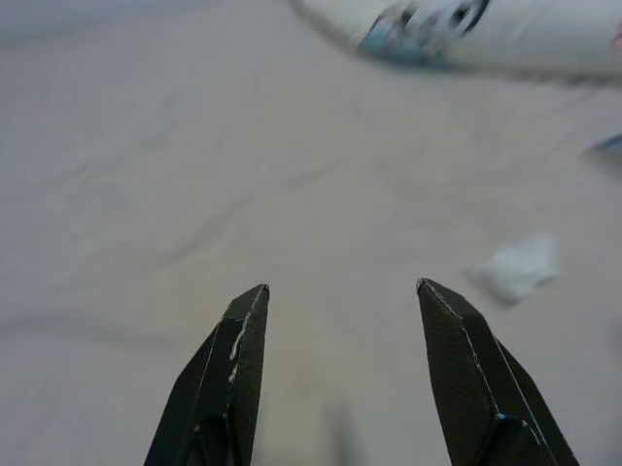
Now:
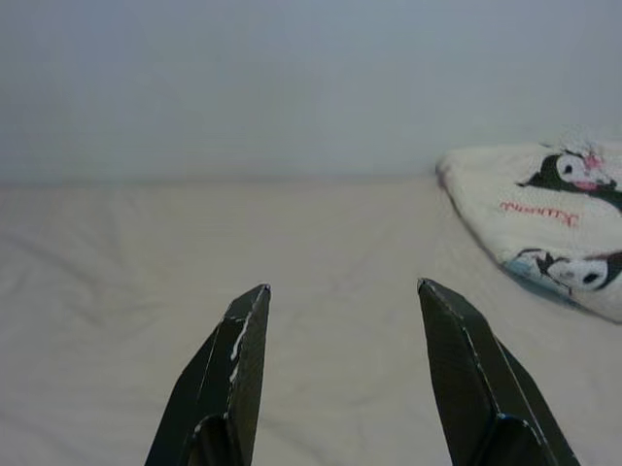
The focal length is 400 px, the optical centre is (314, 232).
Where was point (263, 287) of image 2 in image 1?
on the gripper
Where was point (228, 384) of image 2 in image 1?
on the gripper
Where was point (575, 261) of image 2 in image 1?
[436, 3]
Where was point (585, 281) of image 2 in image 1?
[453, 23]
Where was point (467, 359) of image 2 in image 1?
on the gripper
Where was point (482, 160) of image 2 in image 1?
out of view
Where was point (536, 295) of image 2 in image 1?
[404, 74]
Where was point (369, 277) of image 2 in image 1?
[186, 112]
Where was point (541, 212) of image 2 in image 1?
out of view
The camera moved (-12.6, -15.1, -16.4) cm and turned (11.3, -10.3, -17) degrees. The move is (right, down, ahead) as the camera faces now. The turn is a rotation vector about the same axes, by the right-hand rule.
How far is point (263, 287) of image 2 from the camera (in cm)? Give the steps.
Match in image 1: it moves with the camera, so can't triangulate
Depth ≈ 11.0 cm
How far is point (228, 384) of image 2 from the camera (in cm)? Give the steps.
Match in image 1: it moves with the camera, so can't triangulate
Depth ≈ 7.4 cm
